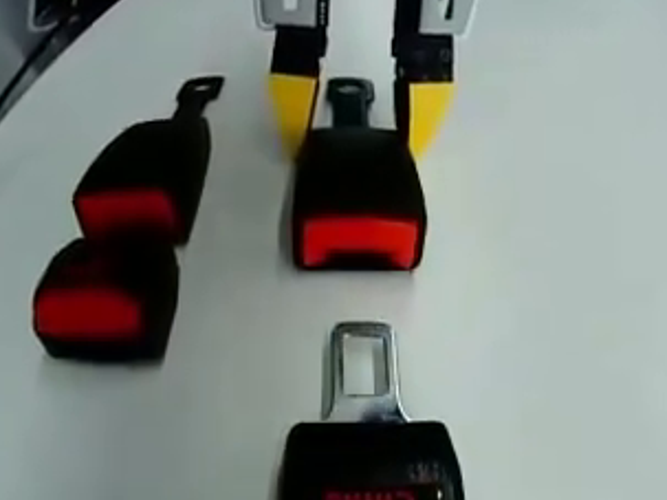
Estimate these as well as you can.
| viewer distance to the surface at x=384, y=5 (m) | 0.444 |
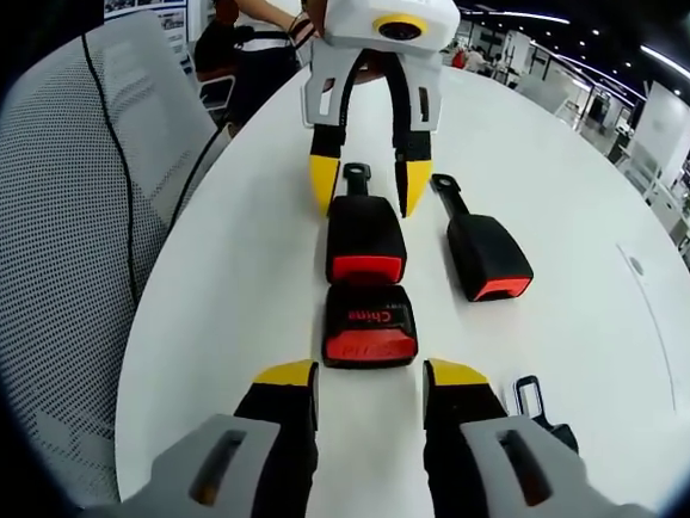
| viewer distance to the surface at x=496, y=135 (m) | 0.409 |
